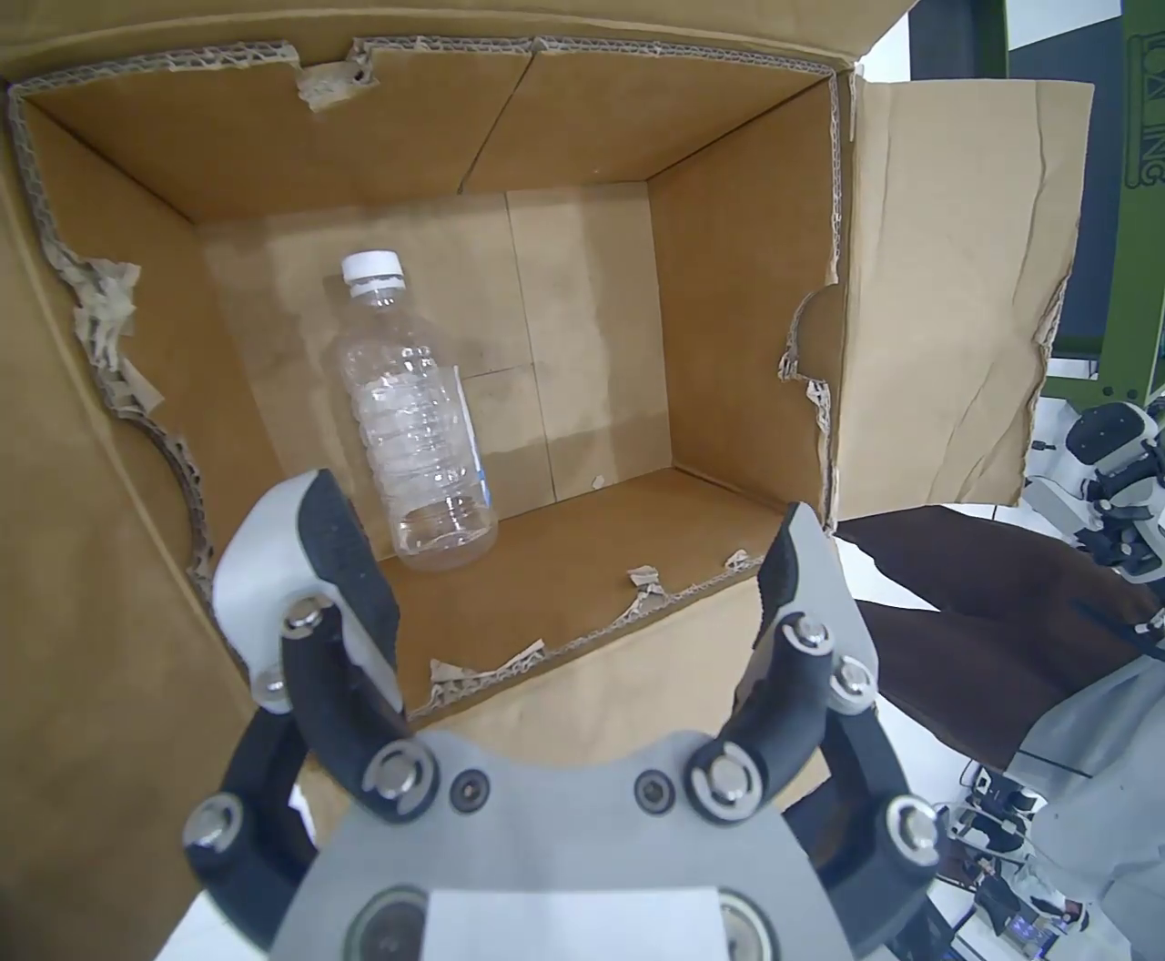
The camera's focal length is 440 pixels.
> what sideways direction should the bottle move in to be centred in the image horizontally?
right
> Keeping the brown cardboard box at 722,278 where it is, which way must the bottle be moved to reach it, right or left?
right
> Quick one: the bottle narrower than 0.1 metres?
yes
